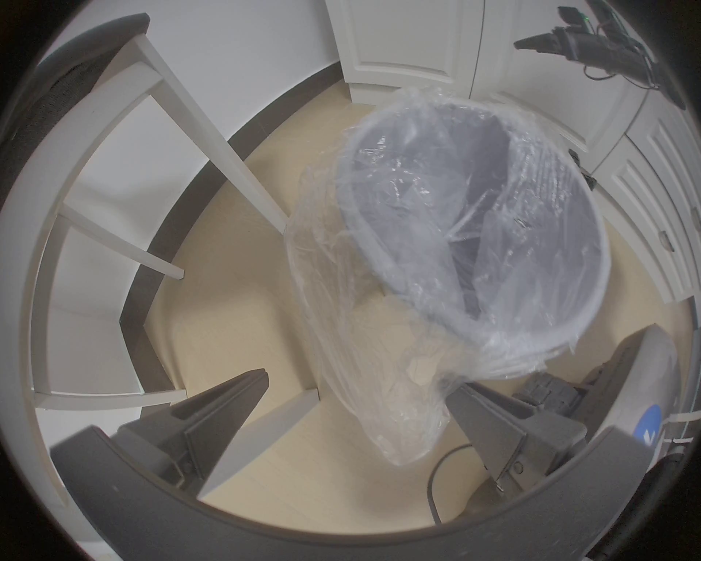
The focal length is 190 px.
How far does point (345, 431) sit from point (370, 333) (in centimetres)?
18.3

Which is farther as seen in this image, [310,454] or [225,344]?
[225,344]

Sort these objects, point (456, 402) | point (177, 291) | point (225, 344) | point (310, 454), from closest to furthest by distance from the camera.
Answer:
1. point (456, 402)
2. point (310, 454)
3. point (225, 344)
4. point (177, 291)

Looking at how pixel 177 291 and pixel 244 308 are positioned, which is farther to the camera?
pixel 177 291

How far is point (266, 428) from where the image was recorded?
15.8cm

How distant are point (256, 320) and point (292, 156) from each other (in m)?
0.476

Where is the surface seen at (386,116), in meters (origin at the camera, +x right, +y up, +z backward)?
(0.035, 0.160, -0.146)

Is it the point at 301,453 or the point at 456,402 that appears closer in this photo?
the point at 456,402

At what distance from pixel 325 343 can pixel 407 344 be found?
0.466 feet

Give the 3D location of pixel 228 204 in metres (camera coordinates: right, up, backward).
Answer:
(-0.364, 0.229, -0.483)

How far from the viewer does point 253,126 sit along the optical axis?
0.491m

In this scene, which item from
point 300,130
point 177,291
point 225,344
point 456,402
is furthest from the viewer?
point 300,130

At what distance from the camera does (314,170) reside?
0.449 metres

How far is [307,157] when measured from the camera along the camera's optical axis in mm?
478

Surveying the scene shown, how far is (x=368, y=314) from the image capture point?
331 millimetres

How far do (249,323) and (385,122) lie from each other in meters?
0.406

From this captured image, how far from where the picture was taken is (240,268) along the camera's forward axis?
0.404m

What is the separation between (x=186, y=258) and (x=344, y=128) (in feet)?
2.063

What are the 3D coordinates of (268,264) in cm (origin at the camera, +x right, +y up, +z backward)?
(-17.7, 3.6, -39.0)

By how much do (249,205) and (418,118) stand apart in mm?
469

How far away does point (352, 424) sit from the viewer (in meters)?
0.282

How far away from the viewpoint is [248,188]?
25.3 cm

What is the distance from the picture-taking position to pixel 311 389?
0.302m
